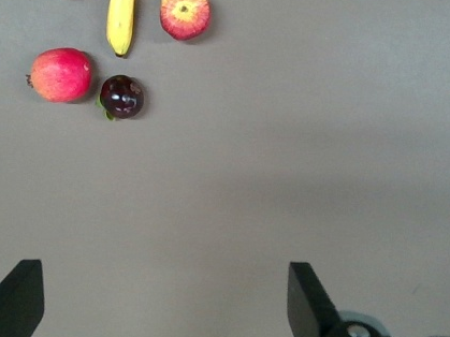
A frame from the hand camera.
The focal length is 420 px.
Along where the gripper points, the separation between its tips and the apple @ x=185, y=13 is 38 centimeters.
